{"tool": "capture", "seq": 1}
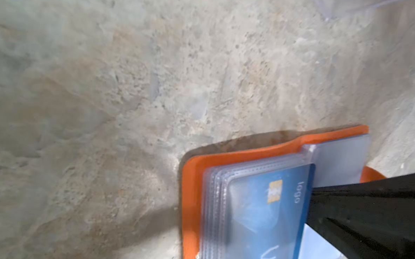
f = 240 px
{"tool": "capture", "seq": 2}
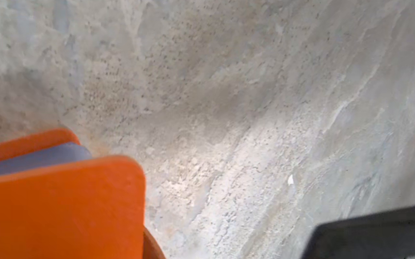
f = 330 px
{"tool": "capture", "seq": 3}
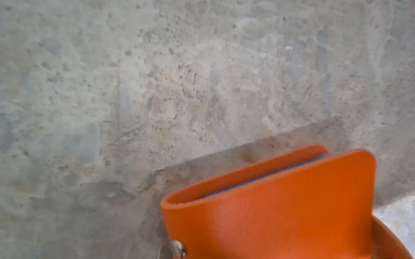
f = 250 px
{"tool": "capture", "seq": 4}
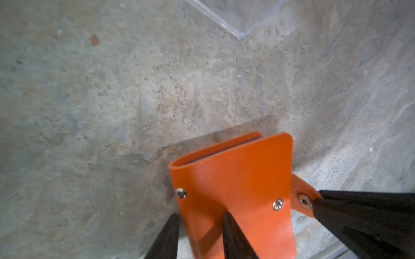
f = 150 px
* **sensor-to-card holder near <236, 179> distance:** 9 cm.
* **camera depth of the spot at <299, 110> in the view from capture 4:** 11 cm.
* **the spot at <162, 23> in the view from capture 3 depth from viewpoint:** 8 cm.
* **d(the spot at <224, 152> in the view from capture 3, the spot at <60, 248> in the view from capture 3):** 6 cm.
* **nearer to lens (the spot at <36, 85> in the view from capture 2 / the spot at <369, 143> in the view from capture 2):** The spot at <36, 85> in the view from capture 2.
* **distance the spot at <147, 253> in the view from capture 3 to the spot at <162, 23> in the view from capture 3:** 7 cm.
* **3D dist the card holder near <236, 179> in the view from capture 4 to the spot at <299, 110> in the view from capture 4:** 7 cm.
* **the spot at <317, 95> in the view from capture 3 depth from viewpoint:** 10 cm.
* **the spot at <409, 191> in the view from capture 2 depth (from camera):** 41 cm.
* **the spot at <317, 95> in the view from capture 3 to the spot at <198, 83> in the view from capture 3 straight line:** 5 cm.
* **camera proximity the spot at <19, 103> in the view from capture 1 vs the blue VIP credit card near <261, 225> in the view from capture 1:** The spot at <19, 103> in the view from capture 1.
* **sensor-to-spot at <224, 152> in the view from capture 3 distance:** 9 cm.
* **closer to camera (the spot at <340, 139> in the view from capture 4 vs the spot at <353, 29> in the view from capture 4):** The spot at <353, 29> in the view from capture 4.
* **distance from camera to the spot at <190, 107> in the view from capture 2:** 14 cm.
